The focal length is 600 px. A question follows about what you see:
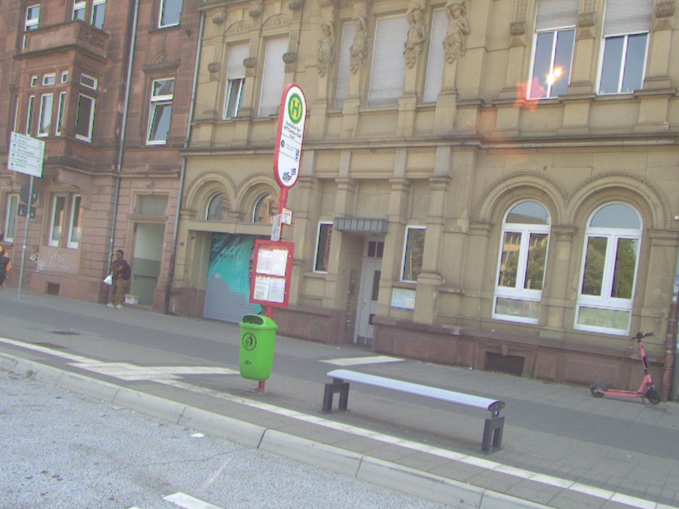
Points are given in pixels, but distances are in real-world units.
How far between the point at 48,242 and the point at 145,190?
5246mm

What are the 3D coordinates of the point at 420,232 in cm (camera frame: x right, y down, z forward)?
(204, -52, 1511)

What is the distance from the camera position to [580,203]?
40.5ft

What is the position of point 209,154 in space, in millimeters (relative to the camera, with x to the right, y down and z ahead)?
(-3759, -2760, 17882)

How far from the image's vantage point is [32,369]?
714 cm

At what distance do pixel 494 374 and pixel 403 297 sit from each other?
8.78 feet

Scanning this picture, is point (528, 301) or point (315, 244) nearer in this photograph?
point (528, 301)

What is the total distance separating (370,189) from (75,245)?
38.6 feet

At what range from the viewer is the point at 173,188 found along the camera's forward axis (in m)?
18.8

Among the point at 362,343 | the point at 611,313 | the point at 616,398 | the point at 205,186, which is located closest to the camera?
the point at 616,398

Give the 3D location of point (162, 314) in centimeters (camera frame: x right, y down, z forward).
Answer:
(-529, 176, 1802)

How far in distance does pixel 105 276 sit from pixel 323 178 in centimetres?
896

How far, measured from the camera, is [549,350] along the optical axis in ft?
39.8

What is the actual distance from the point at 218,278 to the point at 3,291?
8.50m

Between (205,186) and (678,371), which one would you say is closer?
(678,371)

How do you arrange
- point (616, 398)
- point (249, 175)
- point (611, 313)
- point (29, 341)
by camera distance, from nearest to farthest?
point (29, 341) → point (616, 398) → point (611, 313) → point (249, 175)

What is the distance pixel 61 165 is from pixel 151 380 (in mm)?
14674

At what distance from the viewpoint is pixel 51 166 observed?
1976 centimetres

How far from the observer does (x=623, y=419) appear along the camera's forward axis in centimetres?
847

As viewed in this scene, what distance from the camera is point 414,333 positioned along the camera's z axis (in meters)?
13.5

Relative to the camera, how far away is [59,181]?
65.0 ft

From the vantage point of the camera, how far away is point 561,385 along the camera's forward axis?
11844mm

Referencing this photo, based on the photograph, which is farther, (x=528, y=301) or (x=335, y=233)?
(x=335, y=233)
